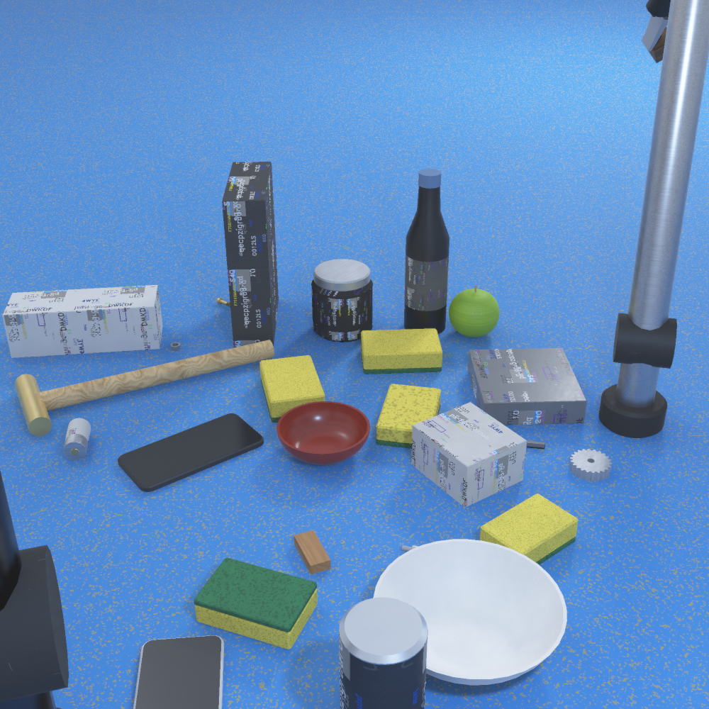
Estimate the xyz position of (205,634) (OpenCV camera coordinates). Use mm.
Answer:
(-135, 254, 858)

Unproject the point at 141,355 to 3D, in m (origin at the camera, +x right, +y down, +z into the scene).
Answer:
(-0.292, 0.001, 1.300)

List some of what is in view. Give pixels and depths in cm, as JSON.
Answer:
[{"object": "bottle", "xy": [427, 259], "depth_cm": 128.3}]

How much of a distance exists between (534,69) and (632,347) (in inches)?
72.81

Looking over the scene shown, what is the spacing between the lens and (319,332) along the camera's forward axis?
133.0cm

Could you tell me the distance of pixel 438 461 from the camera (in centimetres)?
102.8

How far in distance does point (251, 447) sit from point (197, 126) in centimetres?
133.9

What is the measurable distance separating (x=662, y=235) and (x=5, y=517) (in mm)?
749

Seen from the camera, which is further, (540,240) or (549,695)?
(540,240)

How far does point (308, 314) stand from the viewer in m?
1.403

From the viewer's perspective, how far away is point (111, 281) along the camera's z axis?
59.25 inches

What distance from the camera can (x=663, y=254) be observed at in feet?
3.416

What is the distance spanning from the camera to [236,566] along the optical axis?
35.26 inches

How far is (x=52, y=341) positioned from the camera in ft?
4.231

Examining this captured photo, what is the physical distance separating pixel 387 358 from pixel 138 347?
34.9 centimetres

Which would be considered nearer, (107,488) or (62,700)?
(62,700)

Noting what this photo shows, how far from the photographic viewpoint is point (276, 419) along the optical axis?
115.2 centimetres

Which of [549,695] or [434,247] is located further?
[434,247]
